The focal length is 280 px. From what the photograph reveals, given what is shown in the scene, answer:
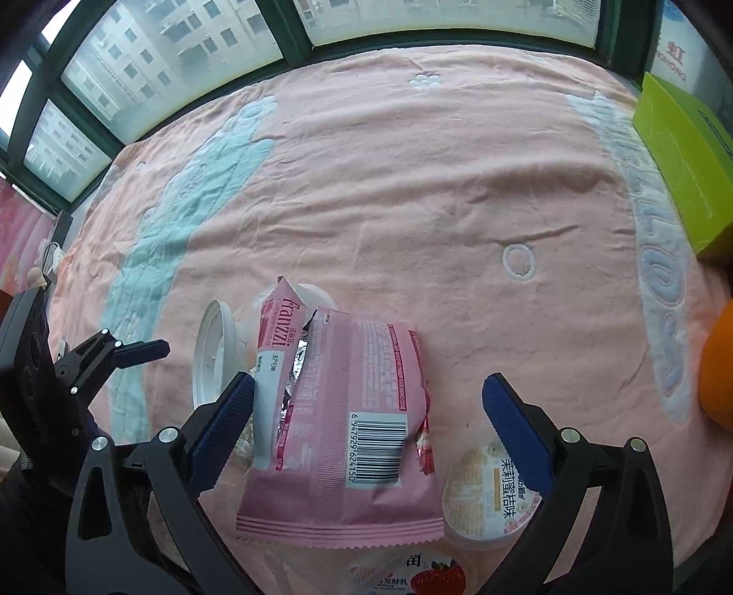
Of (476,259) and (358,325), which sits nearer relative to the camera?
(358,325)

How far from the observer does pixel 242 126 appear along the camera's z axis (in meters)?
0.329

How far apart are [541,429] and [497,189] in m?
0.182

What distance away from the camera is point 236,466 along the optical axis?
16.7 centimetres

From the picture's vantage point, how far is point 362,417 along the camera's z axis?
0.342ft

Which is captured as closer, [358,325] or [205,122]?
[358,325]

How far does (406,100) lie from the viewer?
0.261 metres

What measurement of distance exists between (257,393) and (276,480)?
39 mm

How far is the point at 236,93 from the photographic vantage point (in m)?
0.374

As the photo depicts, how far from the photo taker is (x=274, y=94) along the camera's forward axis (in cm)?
34.4

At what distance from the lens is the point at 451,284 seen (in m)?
0.179

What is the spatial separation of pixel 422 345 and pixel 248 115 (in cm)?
41.2

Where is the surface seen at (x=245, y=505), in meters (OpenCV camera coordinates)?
(-0.046, 0.078, 0.077)

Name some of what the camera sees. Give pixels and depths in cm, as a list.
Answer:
- wrapper (348, 425): 10.1 cm
- peeled yogurt-cup seal (486, 498): 10.9 cm

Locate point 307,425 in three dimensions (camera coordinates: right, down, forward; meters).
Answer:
(-0.024, 0.051, 0.100)

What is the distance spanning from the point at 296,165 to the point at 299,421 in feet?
0.799

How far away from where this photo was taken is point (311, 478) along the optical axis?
0.087 m

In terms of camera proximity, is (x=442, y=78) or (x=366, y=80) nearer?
(x=442, y=78)
